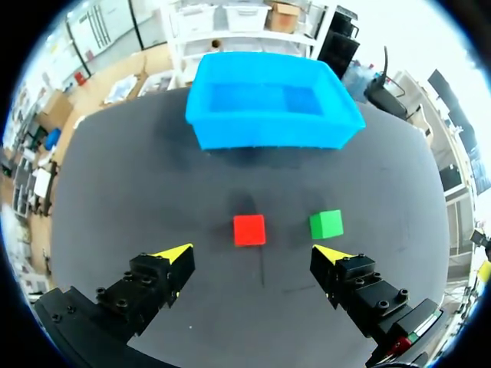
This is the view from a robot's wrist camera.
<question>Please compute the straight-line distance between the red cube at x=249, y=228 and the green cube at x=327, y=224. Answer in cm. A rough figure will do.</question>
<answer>9 cm.</answer>
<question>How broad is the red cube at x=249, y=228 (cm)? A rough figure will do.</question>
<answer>3 cm.</answer>
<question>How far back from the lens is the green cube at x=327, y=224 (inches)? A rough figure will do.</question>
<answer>7 in.</answer>
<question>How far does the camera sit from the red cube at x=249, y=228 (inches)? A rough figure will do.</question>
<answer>6 in.</answer>
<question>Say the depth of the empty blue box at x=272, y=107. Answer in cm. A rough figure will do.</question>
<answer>25 cm.</answer>
